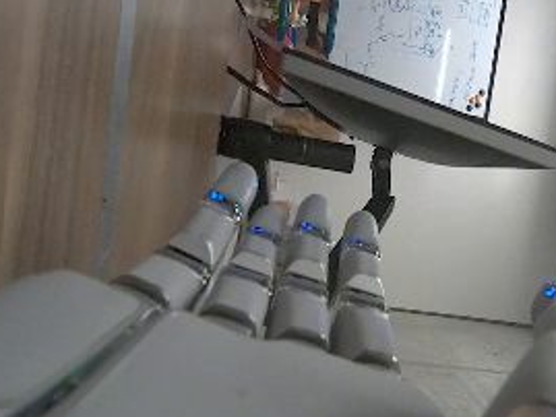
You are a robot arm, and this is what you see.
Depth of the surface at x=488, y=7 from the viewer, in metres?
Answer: Approximately 1.931 m.
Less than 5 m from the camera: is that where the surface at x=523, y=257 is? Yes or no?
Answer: Yes.
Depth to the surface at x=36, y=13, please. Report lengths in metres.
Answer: Its depth is about 0.200 m.
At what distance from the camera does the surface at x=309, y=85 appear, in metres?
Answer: Depth: 0.554 m.
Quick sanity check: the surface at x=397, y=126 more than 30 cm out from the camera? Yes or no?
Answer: Yes.
